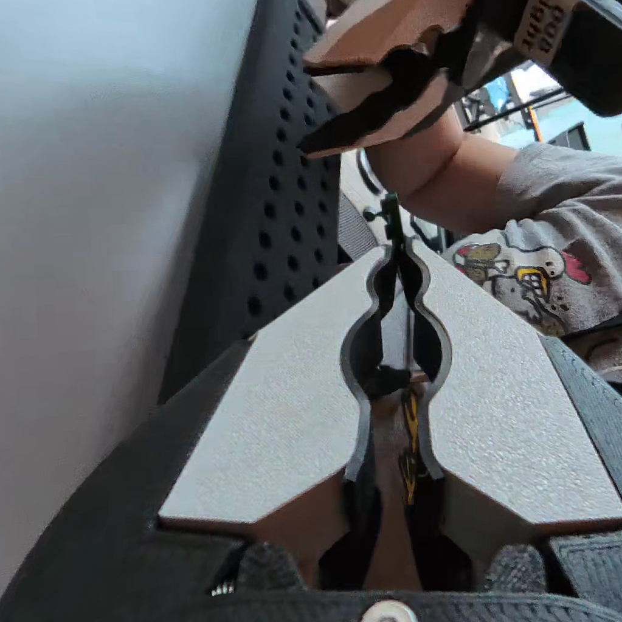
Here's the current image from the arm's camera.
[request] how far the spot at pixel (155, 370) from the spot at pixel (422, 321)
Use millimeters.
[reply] Roughly 149 mm in a straight line.
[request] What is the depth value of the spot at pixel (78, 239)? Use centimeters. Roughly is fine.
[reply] The camera is 21 cm from the spot at pixel (78, 239).
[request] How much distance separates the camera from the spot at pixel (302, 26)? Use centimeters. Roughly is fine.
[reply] Estimated at 40 cm.
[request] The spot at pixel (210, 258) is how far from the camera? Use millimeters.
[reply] The camera is 249 mm from the spot at pixel (210, 258).
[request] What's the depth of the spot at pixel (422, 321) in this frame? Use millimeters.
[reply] About 99 mm from the camera.
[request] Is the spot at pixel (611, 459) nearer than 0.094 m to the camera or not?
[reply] yep
